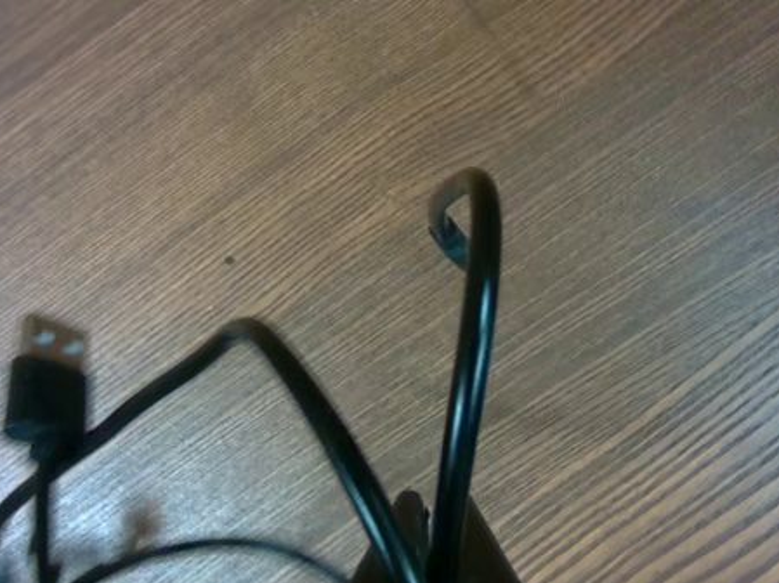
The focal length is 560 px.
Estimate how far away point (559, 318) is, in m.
0.224
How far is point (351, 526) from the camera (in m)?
0.221
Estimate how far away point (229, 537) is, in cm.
22.3
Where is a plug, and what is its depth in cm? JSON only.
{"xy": [49, 384], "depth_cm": 22.9}
